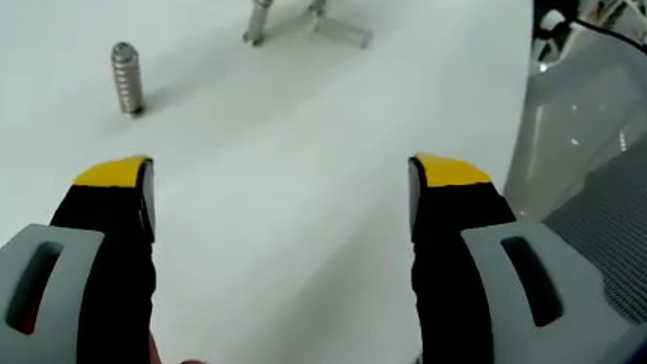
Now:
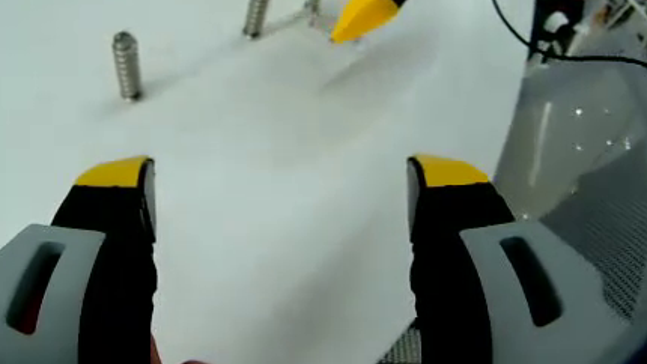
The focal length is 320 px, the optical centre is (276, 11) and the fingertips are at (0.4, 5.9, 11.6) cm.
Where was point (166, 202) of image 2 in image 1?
[165, 204]
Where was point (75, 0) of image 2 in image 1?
[69, 8]
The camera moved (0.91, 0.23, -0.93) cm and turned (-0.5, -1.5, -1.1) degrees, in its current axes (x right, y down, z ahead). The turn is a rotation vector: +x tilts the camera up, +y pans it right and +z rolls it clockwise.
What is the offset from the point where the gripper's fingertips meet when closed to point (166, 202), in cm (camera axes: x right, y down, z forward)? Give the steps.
Match in image 1: (165, 204)
Lens distortion: too large to triangulate
Depth ≈ 15.4 cm
Right of the camera ≈ -6.4 cm
Down from the camera ≈ 11.1 cm
Offset = (right, down, depth) − fingertips = (-6.4, 11.1, 15.4) − (0.4, 5.9, 11.6) = (-6.8, 5.2, 3.8) cm
Is that point where the fingertips would close? no
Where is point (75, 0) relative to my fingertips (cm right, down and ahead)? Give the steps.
Match in image 1: (69, 8)
Lens distortion: too large to triangulate
Depth ≈ 25.5 cm
Right of the camera ≈ -18.6 cm
Down from the camera ≈ -1.0 cm
Offset = (right, down, depth) − fingertips = (-18.6, -1.0, 25.5) − (0.4, 5.9, 11.6) = (-19.0, -6.9, 13.9) cm
Is that point where the fingertips would close? no
